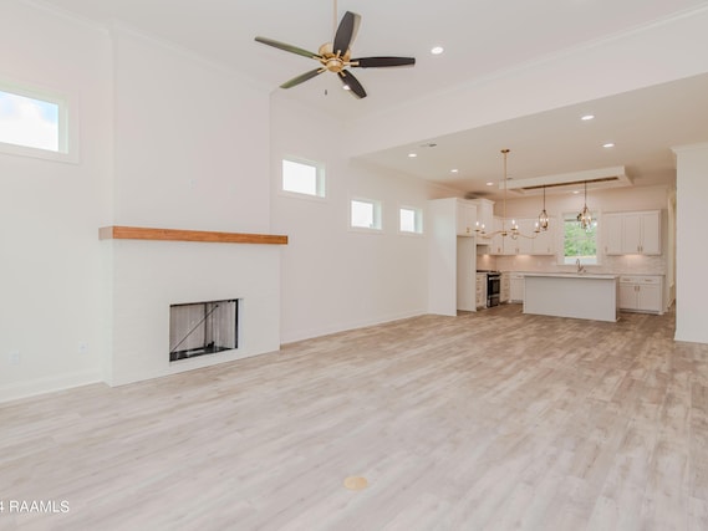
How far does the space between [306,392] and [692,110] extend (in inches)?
214

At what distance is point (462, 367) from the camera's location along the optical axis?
4.47m

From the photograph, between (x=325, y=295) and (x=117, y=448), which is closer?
(x=117, y=448)

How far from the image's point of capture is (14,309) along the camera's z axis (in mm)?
3511

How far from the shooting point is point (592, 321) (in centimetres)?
776

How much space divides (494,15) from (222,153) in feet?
11.2

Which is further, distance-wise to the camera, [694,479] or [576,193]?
[576,193]

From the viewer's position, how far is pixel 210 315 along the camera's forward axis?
497 centimetres

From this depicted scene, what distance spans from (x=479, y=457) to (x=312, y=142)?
5.15m

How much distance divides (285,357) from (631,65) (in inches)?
200

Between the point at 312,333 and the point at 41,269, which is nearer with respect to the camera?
the point at 41,269

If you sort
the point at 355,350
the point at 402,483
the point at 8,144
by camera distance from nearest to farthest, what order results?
the point at 402,483 < the point at 8,144 < the point at 355,350

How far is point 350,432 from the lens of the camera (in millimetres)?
2832

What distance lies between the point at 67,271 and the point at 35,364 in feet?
2.99

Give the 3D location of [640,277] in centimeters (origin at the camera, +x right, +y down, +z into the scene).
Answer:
(679, 30, 901)

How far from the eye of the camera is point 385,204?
7.69 meters

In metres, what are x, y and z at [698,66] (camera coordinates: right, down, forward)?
(3.24, -1.87, 3.57)

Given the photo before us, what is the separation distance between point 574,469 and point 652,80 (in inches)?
150

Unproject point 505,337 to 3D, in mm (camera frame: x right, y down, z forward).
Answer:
(2445, 1161, 6128)

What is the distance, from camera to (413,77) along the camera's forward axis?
193 inches

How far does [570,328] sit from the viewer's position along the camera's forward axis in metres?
6.90

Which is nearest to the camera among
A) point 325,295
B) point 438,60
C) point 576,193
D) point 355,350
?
point 438,60

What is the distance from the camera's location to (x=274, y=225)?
565 cm
